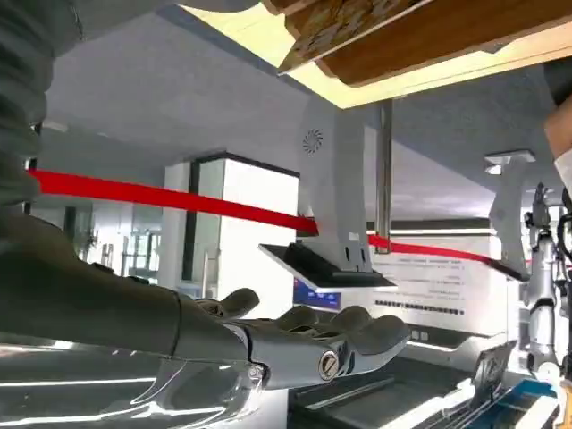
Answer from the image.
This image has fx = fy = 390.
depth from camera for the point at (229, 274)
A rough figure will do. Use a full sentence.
Looking through the camera, the point at (229, 274) is about 3.6 meters away.
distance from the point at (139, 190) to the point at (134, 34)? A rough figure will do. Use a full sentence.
The vector from the point at (139, 190) to the point at (134, 34) has a length of 1.2 meters.
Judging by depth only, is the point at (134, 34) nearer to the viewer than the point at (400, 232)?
Yes.
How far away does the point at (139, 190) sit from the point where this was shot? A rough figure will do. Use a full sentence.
The image puts the point at (139, 190) at a depth of 1.0 meters.
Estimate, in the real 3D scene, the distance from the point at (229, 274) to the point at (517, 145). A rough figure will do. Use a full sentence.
The distance of the point at (229, 274) from the point at (517, 145) is about 2.6 meters.
